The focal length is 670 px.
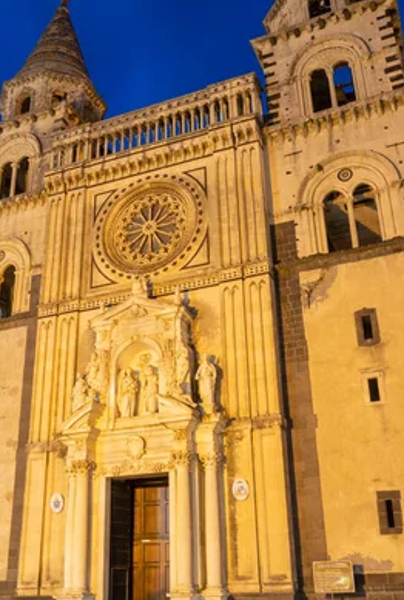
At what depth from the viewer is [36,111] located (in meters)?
31.1

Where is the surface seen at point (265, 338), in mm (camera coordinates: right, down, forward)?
(2039, 1229, 21548)

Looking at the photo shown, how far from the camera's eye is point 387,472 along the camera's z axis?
62.9 feet

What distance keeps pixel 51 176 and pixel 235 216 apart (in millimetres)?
8873

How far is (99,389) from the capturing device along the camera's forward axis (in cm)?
2253

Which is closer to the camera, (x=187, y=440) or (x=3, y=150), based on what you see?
(x=187, y=440)

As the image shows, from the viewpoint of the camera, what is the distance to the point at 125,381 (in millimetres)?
22471

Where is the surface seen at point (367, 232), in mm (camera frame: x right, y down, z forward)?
(6452, -2645, 26371)

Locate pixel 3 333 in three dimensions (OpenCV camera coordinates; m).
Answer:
(-7.79, 1.33, 26.33)

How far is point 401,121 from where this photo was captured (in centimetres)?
2339

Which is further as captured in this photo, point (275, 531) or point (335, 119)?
point (335, 119)

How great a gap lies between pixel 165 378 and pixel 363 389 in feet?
20.4

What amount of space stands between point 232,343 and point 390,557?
25.7 ft

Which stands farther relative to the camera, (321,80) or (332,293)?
(321,80)

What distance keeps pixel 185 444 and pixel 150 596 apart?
6.07 m

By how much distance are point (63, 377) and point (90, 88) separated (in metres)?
16.5

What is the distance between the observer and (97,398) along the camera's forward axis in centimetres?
2223

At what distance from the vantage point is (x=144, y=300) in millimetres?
23401

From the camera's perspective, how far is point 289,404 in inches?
828

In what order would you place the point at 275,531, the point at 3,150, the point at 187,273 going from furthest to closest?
the point at 3,150
the point at 187,273
the point at 275,531

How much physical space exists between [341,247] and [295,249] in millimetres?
3234

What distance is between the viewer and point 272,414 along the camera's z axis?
67.1 ft

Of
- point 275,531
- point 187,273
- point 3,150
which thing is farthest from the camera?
point 3,150
